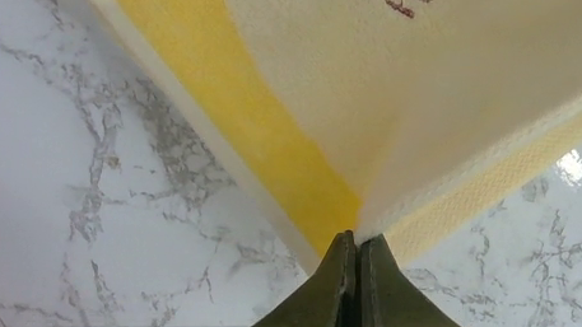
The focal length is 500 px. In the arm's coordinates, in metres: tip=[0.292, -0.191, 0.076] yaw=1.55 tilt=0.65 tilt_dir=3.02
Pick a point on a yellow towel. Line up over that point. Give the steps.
Yellow towel: at (385, 45)
Spot straight below the gripper: (350, 194)
Gap right in the image ≈ 0.013 m
Gap up in the image ≈ 0.059 m
Image right, in the arm's axes = (cos(yaw), sin(yaw)) = (cos(1.55), sin(1.55)) = (0.021, 1.000)
Image up, in the arm's axes = (-sin(yaw), cos(yaw)) = (-1.000, 0.021)
Move = gap right × image right + gap up × image up = 0.013 × (0.021, 1.000) + 0.059 × (-1.000, 0.021) = (-0.059, 0.014) m
New position = tip + move = (0.292, -0.191) + (-0.059, 0.014) = (0.233, -0.177) m
Length of the move = √((-0.059)² + 0.014²) = 0.061 m
Lined up to begin with (within 0.02 m)? 0.061 ≥ 0.02, so no
